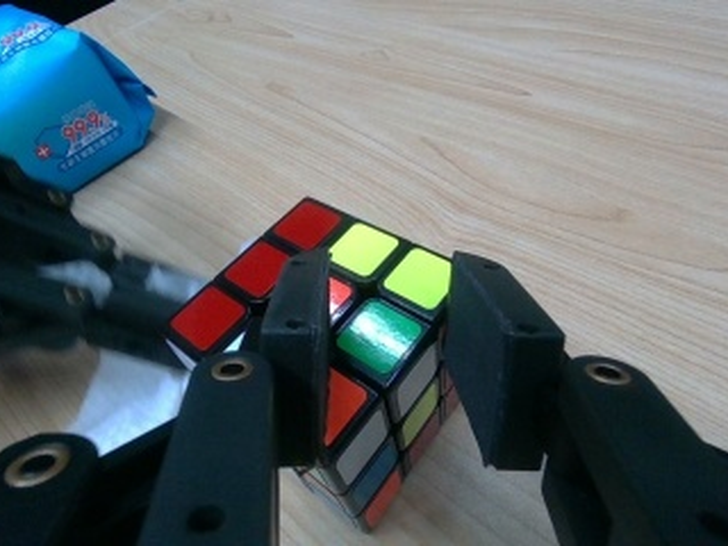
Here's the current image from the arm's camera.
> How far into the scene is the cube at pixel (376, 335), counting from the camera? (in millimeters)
Around 92 mm.
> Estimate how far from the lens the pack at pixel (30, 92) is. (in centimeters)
It's about 21.8 cm away.
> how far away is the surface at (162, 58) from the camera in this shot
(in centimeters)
The camera is 35.5 cm from the surface at (162, 58).
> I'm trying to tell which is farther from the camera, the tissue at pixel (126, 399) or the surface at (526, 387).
Probably the tissue at pixel (126, 399).
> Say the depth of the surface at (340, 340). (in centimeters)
About 9.2 cm.
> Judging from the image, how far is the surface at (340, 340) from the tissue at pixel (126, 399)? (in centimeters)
About 11.7 cm, straight-line.
